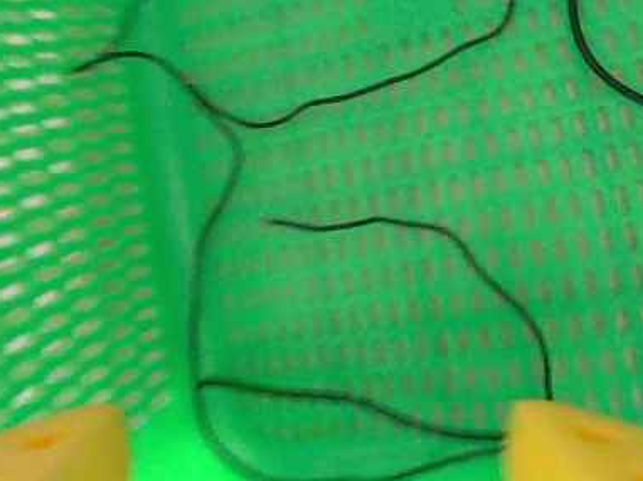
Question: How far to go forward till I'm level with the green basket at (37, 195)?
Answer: around 106 millimeters

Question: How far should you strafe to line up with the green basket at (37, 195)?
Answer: 81 millimeters left

